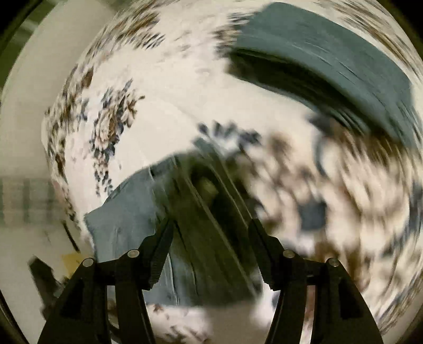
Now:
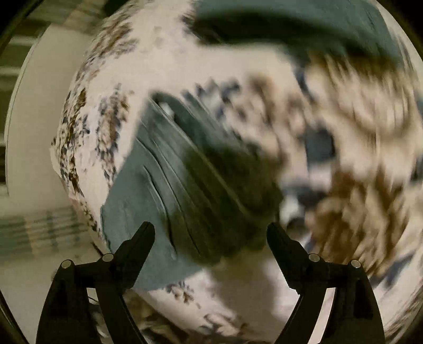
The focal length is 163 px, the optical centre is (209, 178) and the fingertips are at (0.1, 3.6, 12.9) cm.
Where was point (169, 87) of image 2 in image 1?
[185, 109]
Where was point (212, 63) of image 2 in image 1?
[238, 100]
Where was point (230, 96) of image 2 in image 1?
[246, 147]
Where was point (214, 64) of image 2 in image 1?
[239, 103]
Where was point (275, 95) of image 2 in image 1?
[289, 160]
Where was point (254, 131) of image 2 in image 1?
[261, 189]
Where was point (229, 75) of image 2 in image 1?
[251, 122]
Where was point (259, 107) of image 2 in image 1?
[272, 167]
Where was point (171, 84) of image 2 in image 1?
[187, 105]
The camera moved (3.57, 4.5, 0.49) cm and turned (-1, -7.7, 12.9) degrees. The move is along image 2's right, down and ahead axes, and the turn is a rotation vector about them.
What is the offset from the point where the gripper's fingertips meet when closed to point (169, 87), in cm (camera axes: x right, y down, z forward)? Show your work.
In image 1: (185, 109)
Lens distortion: too large to triangulate
Estimated depth ≈ 22.5 cm
Right of the camera ≈ -6.4 cm
Down from the camera ≈ -14.5 cm
Offset = (right, down, depth) − fingertips = (-6.4, -14.5, 22.5) − (0.1, 3.6, 12.9) = (-6.5, -18.1, 9.6) cm
Is that point where the fingertips would close? no
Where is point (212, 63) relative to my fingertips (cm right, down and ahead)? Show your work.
In image 1: (238, 100)
Lens distortion: large, but it has little effect on this depth
Without the rotation = (238, 100) rotated by (1, 7.7, -12.9) degrees = (242, 87)
Parallax in x = 242 − 212 = 30 px
Pixels from centre = 242 − 209 = 33 px
Depth = (focal length × move right − pixels from centre × move ahead) ÷ parallax = (163 × 3.57 − 33 × 0.49) ÷ 30 = (581.91 − 16.17) ÷ 30 = 565.74 ÷ 30 = 18.9 cm
Right of the camera ≈ 0.5 cm
Down from the camera ≈ -16.4 cm
Offset = (right, down, depth) − fingertips = (0.5, -16.4, 18.9) − (0.1, 3.6, 12.9) = (0.4, -20.0, 6.0) cm
Is that point where the fingertips would close? no
